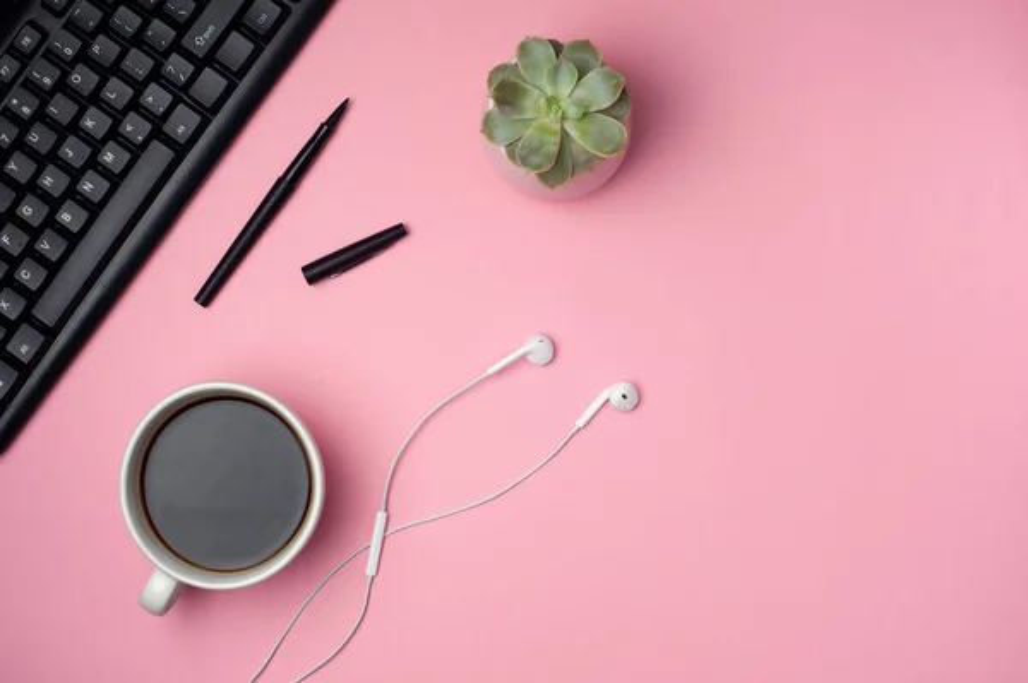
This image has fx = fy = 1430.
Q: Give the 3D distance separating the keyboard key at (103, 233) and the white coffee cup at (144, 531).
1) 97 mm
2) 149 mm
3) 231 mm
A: 2) 149 mm
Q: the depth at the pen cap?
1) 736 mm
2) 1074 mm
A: 1) 736 mm
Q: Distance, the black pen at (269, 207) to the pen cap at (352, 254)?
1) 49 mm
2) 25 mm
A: 1) 49 mm
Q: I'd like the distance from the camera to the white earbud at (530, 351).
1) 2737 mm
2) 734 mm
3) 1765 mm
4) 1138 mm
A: 2) 734 mm
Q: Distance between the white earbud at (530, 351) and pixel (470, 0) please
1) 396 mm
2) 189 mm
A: 2) 189 mm
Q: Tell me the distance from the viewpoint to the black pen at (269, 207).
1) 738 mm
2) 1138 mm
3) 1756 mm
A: 1) 738 mm
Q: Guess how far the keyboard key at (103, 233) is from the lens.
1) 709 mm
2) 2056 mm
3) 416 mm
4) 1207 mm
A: 1) 709 mm
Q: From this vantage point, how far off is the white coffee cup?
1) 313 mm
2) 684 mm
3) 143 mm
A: 2) 684 mm
